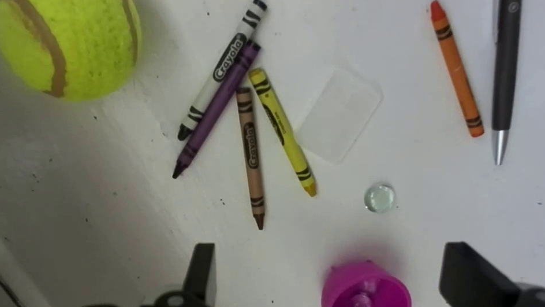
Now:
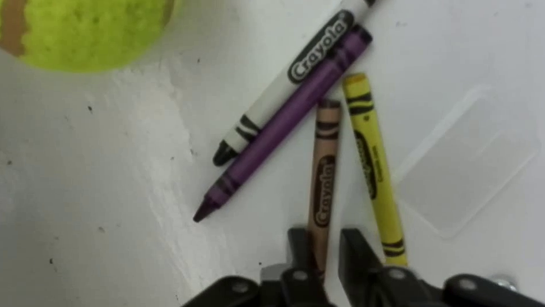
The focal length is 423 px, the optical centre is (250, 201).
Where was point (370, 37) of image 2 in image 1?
[259, 47]
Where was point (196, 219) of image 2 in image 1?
[174, 177]
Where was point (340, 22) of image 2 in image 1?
[238, 41]
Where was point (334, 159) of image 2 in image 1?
[253, 124]
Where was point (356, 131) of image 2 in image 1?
[263, 104]
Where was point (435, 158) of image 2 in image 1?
[317, 113]
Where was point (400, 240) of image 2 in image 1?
[306, 168]
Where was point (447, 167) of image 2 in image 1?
[326, 118]
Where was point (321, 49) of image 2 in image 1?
[230, 58]
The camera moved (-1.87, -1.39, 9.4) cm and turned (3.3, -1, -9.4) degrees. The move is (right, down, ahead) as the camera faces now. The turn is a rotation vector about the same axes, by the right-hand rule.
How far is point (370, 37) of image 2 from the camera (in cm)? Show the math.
Match in image 1: (259, 47)
Lens distortion: small
With the camera's turn undone = (259, 47) rotated by (-3.3, 1, 9.4) degrees = (289, 78)
Disparity in x = 289 - 370 = -81 px
Pixels from centre = 289 - 250 = 39 px
Depth = (focal length × move right - pixels from centre × move ahead) / disparity = (423 × (-1.87) - 39 × 9.4) / (-81) = (-791.01 - 366.6) / (-81) = -1157.61 / (-81) = 14.3 cm
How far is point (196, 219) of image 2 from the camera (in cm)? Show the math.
Match in image 1: (174, 177)
Lens distortion: small
With the camera's turn undone = (174, 177) rotated by (-3.3, 1, 9.4) degrees = (185, 190)
Disparity in y = 190 - 219 = -29 px
Pixels from centre = 190 - 201 = -11 px
Depth = (focal length × move down - pixels from centre × move ahead) / disparity = (423 × (-1.39) - (-11) × 9.4) / (-29) = (-587.97 - (-103.4)) / (-29) = -484.57 / (-29) = 16.7 cm
